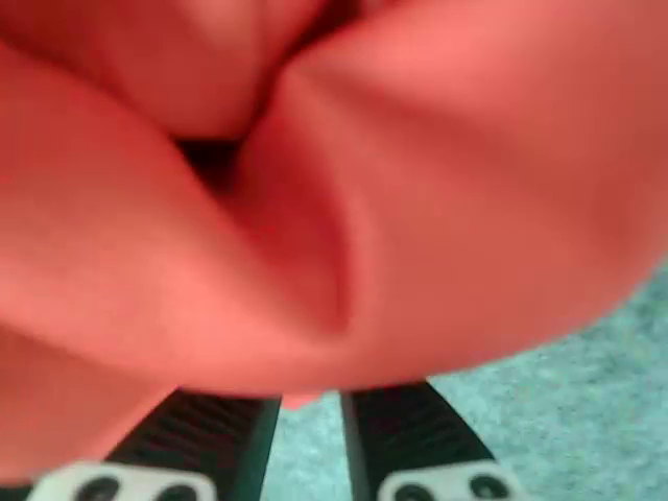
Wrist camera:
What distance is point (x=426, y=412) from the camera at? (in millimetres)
94mm.
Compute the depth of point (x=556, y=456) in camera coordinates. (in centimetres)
16.6cm.
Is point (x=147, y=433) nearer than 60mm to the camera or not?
Nope.
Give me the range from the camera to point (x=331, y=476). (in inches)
7.6in.
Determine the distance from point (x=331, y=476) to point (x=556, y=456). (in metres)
0.087m.
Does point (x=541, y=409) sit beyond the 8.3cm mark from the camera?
Yep.
